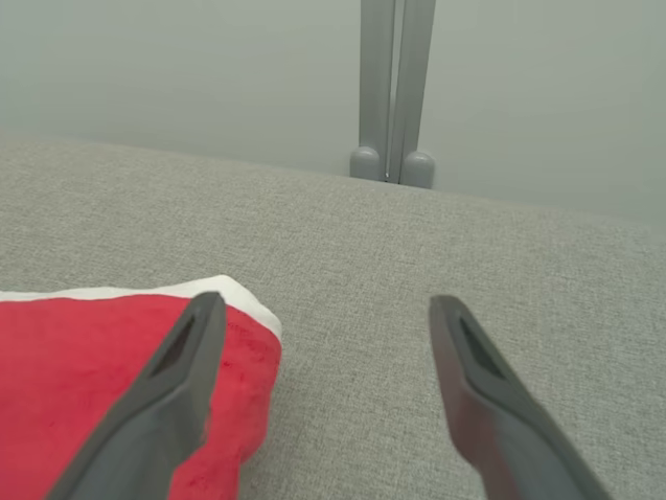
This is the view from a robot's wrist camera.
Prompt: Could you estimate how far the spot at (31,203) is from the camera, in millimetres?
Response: 349 mm

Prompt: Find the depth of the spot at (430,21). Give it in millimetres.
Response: 559 mm

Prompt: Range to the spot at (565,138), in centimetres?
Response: 60 cm

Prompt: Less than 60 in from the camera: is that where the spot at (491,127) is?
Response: Yes

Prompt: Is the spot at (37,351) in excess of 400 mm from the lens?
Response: No

